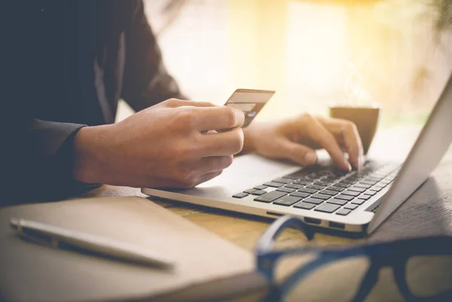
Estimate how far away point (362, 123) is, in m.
0.87
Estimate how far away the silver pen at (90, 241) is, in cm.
28.6
